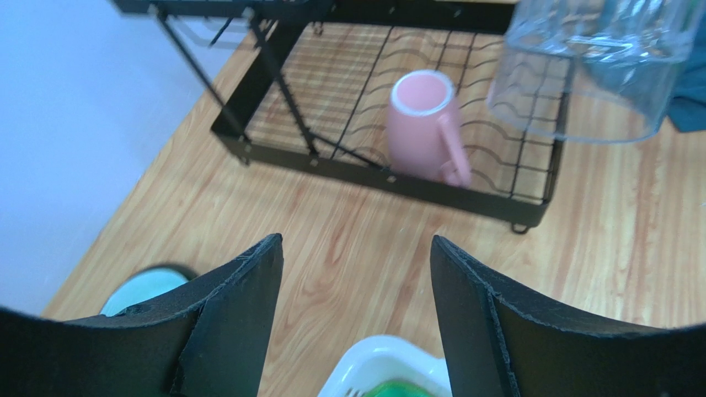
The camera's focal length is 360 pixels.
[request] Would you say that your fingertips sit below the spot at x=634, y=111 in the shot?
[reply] yes
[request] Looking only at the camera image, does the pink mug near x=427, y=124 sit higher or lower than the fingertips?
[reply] higher
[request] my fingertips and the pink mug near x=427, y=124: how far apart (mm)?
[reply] 213mm
